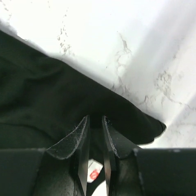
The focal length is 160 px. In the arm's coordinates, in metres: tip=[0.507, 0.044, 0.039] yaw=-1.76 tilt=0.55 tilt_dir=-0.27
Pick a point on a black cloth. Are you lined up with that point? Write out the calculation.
Black cloth: at (29, 90)
Going straight down, the gripper lands at: (95, 114)
Offset right in the picture ≈ -0.062 m
Offset up in the picture ≈ 0.026 m
Picture right, in the arm's axes = (cos(yaw), sin(yaw)) = (cos(-1.76), sin(-1.76)) = (-0.188, -0.982)
Picture up, in the arm's axes = (-sin(yaw), cos(yaw)) = (0.982, -0.188)
Move = offset right × picture right + offset up × picture up = -0.062 × (-0.188, -0.982) + 0.026 × (0.982, -0.188) = (0.037, 0.056) m
Goal = tip + move = (0.507, 0.044) + (0.037, 0.056) = (0.544, 0.100) m
Length of the move = √(0.037² + 0.056²) = 0.067 m
Lined up (within 0.02 m)? 0.067 ≥ 0.02, so no
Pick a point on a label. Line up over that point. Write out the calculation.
Label: at (94, 176)
Going straight down, the gripper lands at: (95, 114)
Offset right in the picture ≈ 0.000 m
Offset up in the picture ≈ -0.086 m
Picture right, in the arm's axes = (cos(yaw), sin(yaw)) = (cos(-1.76), sin(-1.76)) = (-0.188, -0.982)
Picture up, in the arm's axes = (-sin(yaw), cos(yaw)) = (0.982, -0.188)
Move = offset right × picture right + offset up × picture up = 0.000 × (-0.188, -0.982) + (-0.086) × (0.982, -0.188) = (-0.084, 0.016) m
Goal = tip + move = (0.507, 0.044) + (-0.084, 0.016) = (0.423, 0.060) m
Length of the move = √((-0.084)² + 0.016²) = 0.086 m
Lined up before the move (within 0.02 m)? 0.086 ≥ 0.02, so no
